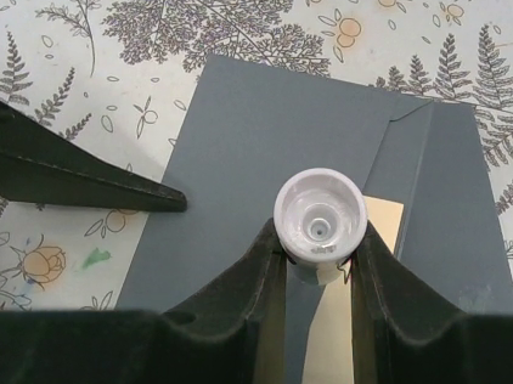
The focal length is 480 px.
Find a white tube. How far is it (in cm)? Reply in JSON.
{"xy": [319, 205], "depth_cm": 10.2}
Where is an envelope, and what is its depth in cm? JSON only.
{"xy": [261, 124], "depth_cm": 22.0}
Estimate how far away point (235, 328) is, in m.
0.069
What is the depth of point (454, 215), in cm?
20.3
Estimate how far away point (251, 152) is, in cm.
21.6
